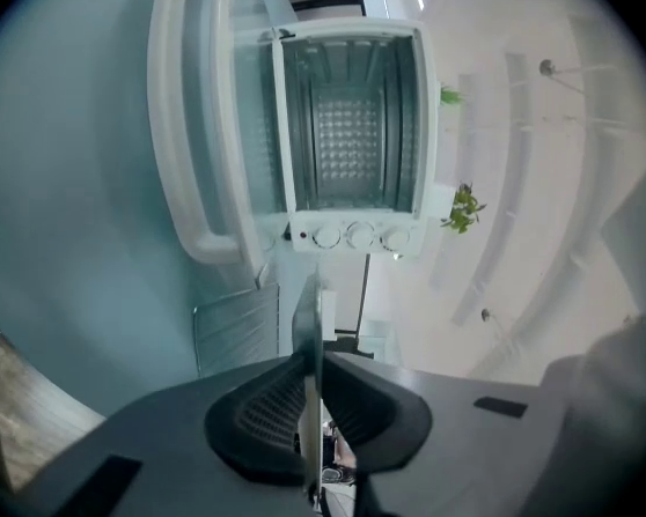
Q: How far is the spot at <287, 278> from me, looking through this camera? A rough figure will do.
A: 0.40 m or so.
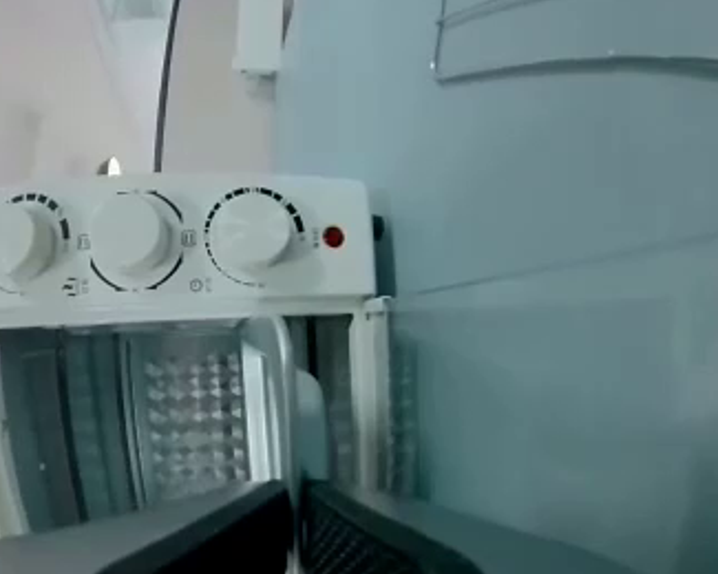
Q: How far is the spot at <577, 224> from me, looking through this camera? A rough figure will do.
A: 0.11 m or so.
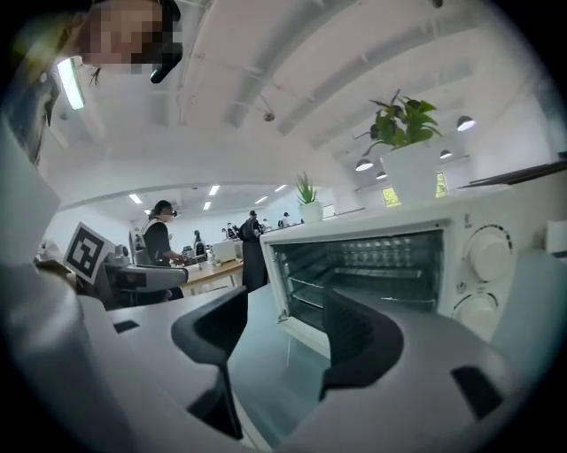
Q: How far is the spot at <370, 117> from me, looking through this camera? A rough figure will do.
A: 2.62 m or so.
